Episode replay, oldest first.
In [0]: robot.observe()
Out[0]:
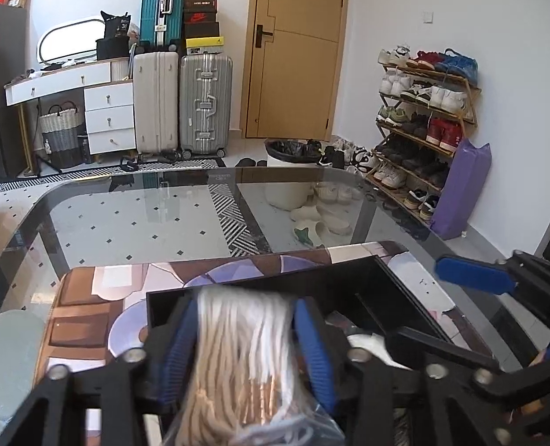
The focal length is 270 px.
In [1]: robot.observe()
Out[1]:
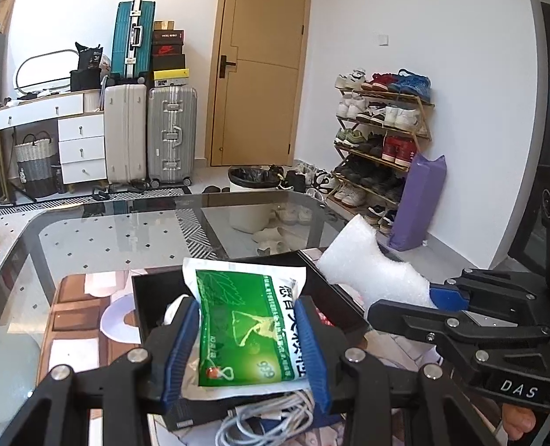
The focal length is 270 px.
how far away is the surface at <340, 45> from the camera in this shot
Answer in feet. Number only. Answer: 6.4
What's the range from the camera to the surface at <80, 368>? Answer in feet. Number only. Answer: 0.6
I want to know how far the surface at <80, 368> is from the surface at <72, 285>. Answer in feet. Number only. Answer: 0.5
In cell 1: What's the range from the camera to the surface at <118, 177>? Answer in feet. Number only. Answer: 5.5
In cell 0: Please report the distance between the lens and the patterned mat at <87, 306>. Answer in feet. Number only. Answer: 0.7
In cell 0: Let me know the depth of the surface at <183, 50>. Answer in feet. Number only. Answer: 4.9
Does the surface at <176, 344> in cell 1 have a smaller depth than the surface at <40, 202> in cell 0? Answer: yes
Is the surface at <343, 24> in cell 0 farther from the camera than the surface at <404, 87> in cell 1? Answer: yes
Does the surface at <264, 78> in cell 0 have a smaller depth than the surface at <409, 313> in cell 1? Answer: no
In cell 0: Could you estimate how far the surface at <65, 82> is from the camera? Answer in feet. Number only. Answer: 3.9
